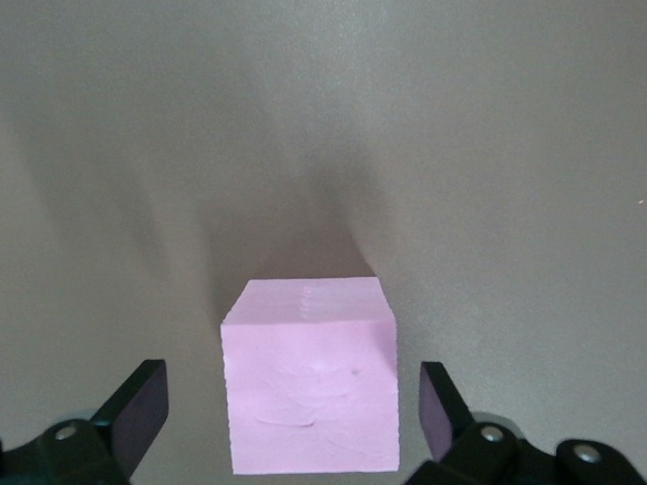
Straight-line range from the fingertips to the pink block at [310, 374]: 1.5 cm.
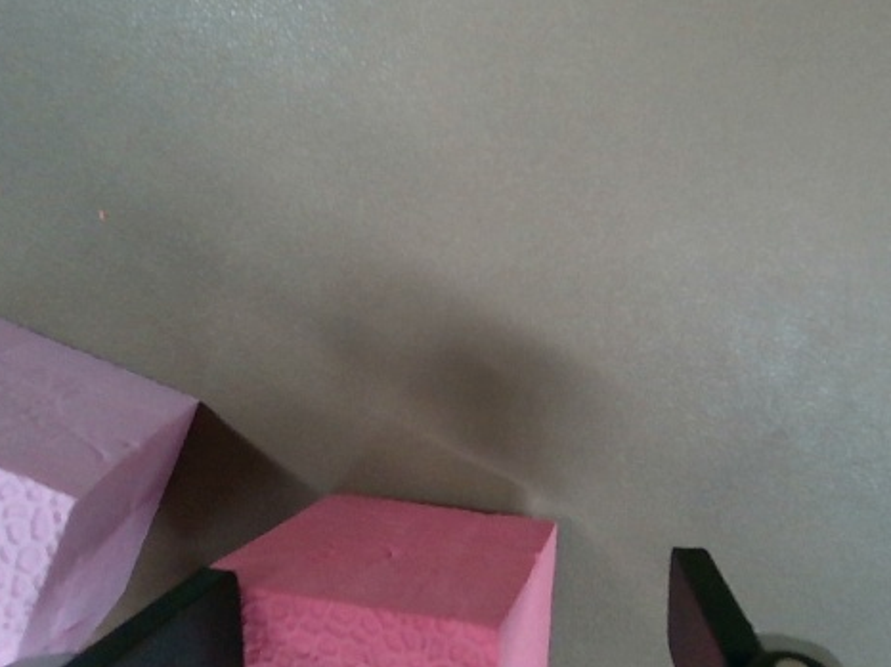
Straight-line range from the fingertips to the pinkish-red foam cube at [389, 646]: 3.2 cm.
